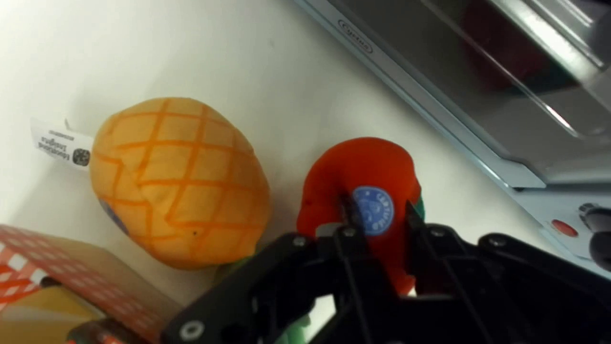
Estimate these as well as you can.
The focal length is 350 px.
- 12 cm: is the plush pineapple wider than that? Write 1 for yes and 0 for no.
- 0
